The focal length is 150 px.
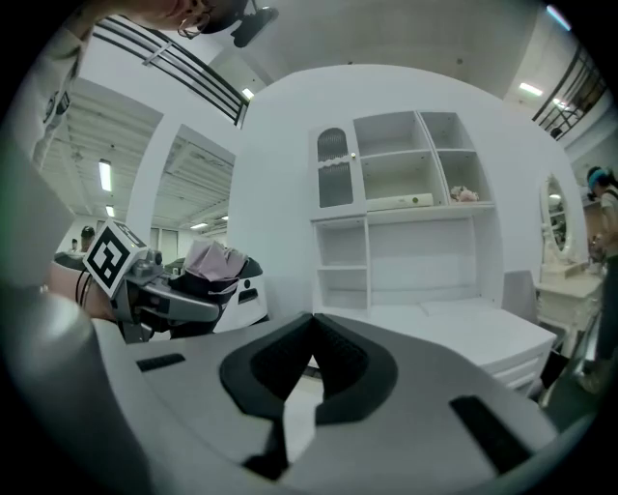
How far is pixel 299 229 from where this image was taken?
1100 mm

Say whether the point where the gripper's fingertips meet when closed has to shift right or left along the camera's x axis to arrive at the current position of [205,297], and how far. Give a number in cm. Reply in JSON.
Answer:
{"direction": "left", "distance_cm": 13.7}

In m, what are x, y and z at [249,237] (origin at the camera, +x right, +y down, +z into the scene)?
(-0.599, -0.068, 1.336)

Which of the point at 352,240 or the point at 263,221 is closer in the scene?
the point at 352,240

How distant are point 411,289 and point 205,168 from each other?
310.9 cm

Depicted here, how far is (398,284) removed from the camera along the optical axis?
2.609 feet

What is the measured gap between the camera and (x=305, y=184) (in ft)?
3.623

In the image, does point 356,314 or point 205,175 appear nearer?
point 356,314

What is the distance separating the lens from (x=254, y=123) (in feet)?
4.984

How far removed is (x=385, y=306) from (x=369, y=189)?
74.1 centimetres

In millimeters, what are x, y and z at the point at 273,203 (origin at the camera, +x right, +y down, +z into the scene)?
(-336, -360, 1233)

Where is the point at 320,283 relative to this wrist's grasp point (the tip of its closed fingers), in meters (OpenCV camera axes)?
(0.051, 0.161, 0.673)

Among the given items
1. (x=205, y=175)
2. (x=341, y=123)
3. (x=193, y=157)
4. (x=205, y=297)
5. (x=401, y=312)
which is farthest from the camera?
(x=205, y=175)

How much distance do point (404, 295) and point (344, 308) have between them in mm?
382

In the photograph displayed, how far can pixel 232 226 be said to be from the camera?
1.471 meters

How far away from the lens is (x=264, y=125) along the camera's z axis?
142.0 centimetres

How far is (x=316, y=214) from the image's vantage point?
0.758 m

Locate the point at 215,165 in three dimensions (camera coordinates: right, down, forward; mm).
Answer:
(-1572, -1286, 1961)

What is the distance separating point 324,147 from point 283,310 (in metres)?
1.206

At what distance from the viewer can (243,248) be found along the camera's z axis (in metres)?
1.364

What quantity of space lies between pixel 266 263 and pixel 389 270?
0.960 metres

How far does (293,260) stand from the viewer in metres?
1.107

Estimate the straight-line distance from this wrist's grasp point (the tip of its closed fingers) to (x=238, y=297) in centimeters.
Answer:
77.0

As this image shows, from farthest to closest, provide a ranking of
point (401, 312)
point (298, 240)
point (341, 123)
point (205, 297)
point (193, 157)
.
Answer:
point (193, 157) > point (298, 240) > point (341, 123) > point (401, 312) > point (205, 297)

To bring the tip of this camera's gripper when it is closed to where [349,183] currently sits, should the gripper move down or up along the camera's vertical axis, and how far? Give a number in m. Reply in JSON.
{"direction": "up", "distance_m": 0.365}

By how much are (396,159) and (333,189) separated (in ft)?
1.297

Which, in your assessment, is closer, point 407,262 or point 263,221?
point 407,262
